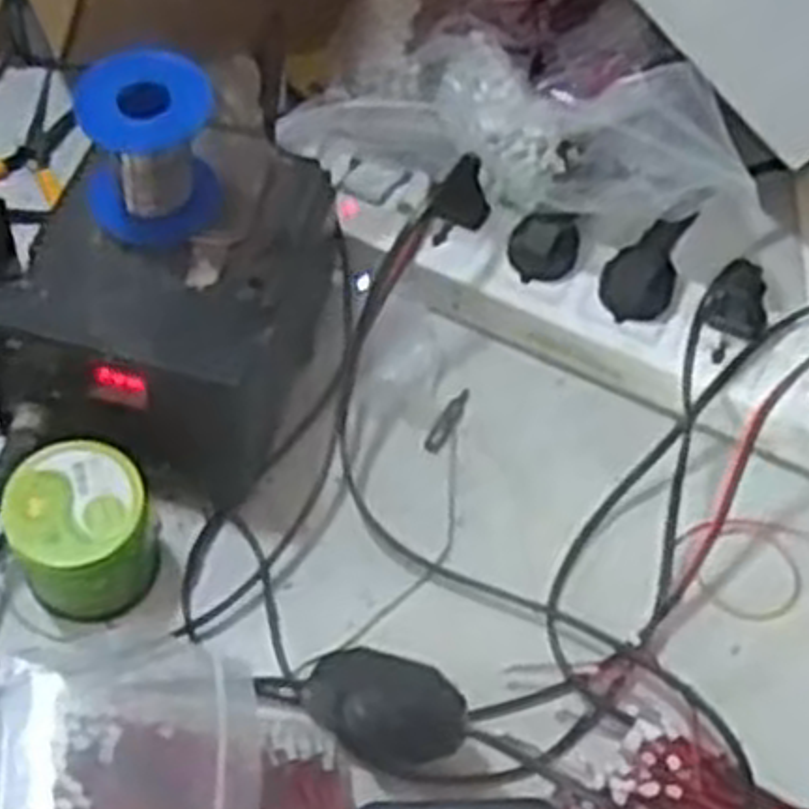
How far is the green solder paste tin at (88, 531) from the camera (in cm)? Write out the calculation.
Opposite edges: (80, 439), (80, 622)
Actual span ≈ 7.7 cm
Span in the image = 622 - 439 = 183 px
Focal length ≈ 1410 px
Distance = focal length * actual span / span in the image = 1410 * 7.7 / 183 = 59.3 cm
